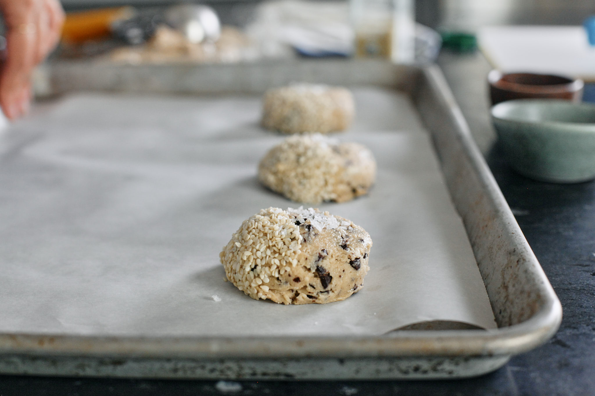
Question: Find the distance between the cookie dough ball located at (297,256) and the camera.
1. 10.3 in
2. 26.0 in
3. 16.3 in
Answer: 3

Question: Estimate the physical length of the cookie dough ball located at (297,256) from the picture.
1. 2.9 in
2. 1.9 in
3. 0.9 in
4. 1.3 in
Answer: 1

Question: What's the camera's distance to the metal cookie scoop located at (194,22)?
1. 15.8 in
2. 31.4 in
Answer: 2

